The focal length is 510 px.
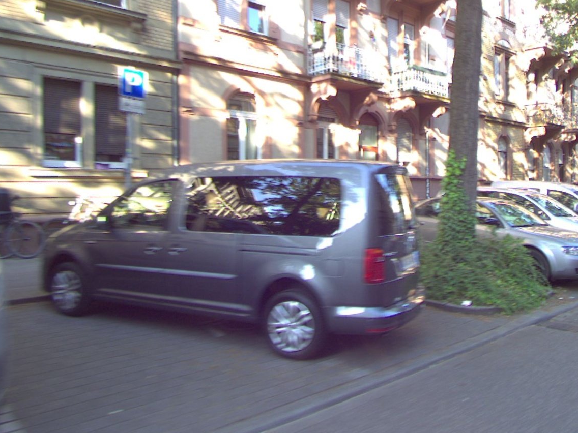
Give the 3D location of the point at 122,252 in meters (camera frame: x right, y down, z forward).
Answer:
(-1.83, 0.38, 5.67)

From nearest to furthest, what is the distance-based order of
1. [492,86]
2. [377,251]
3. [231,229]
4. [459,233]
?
[377,251] < [231,229] < [459,233] < [492,86]

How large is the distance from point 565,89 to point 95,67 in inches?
1036

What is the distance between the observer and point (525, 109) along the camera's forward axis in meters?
23.7

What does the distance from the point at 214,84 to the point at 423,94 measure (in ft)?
25.6

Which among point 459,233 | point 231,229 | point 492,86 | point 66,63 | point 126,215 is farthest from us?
point 492,86

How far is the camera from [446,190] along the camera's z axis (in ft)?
24.9

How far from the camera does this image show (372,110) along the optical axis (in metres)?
16.9

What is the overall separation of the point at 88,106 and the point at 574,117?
88.0ft

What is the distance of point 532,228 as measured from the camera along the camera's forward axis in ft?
27.4

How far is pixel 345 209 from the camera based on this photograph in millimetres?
4454

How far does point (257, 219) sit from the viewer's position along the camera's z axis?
4.96 meters

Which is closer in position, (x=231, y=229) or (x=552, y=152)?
(x=231, y=229)

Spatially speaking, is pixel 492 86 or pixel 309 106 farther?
pixel 492 86

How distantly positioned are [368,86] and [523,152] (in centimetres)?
1194

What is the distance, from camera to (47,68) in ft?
33.6

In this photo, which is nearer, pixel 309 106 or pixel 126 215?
pixel 126 215

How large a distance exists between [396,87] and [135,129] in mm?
9294

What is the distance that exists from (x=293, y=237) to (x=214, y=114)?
8.63m

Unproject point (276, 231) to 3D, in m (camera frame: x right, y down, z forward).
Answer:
(-0.12, 0.13, 4.79)

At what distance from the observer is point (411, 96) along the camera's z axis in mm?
16574

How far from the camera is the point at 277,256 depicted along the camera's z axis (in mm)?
4774

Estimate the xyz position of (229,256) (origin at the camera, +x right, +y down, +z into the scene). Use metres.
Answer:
(-0.58, 0.38, 5.00)
